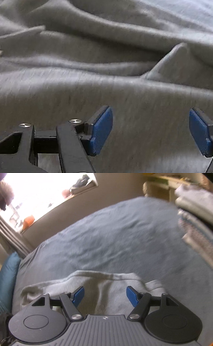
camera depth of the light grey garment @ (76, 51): 10.4 in
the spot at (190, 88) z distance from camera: 8.3 in
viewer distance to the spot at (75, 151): 3.5 in
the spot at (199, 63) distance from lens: 9.5 in
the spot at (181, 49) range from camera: 9.2 in
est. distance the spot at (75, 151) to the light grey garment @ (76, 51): 7.4 in
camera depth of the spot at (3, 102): 7.1 in
